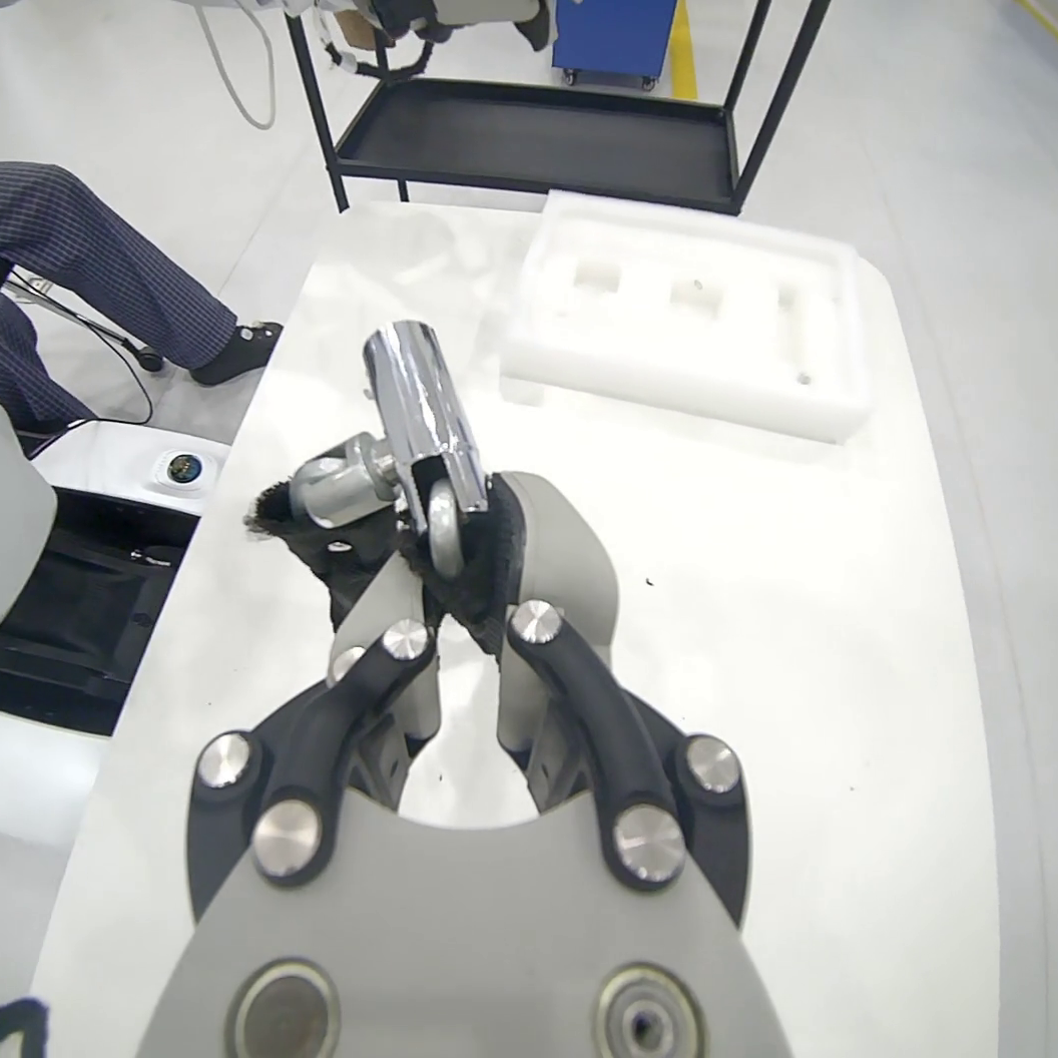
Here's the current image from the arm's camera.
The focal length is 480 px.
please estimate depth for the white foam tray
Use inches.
Somewhere near 16.3 in.
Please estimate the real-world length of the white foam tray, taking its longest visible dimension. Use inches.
Looks like 11.9 in.
